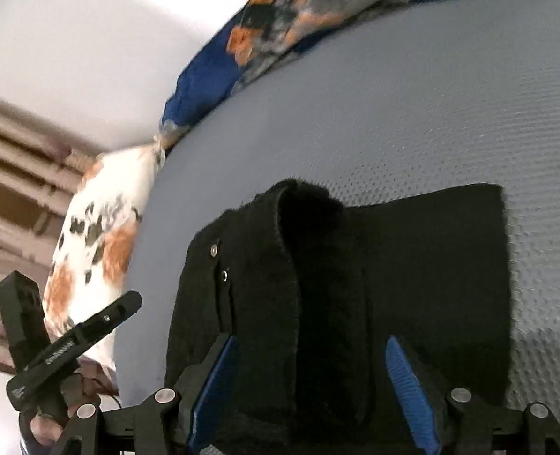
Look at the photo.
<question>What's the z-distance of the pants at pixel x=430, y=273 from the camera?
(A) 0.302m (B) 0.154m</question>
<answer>(B)</answer>
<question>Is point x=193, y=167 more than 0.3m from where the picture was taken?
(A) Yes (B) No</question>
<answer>(A)</answer>
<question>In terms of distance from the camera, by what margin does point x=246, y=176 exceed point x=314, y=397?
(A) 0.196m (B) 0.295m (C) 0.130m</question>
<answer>(A)</answer>
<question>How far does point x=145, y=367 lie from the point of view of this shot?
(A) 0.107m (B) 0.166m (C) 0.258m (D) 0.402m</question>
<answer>(D)</answer>
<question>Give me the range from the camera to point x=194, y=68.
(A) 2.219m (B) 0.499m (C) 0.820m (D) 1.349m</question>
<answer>(B)</answer>
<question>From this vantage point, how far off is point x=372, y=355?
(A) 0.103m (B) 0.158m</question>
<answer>(B)</answer>
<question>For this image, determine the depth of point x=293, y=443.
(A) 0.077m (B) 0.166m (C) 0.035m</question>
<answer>(B)</answer>
